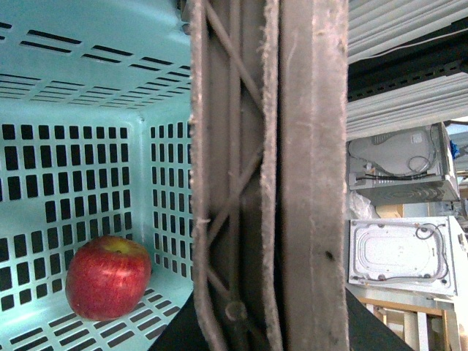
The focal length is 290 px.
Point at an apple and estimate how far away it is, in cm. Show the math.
Pixel: (108, 276)
Edges: (69, 265), (144, 292)
Apparent size = √((144 − 69)² + (292 − 265)²) = 80 px
Actual size ≈ 7.2 cm
Depth = focal length × actual size ÷ apparent size = 290 × 7.2 ÷ 80 = 26.1 cm
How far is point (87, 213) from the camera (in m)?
0.310
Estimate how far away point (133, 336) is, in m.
0.262
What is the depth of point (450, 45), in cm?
59.4
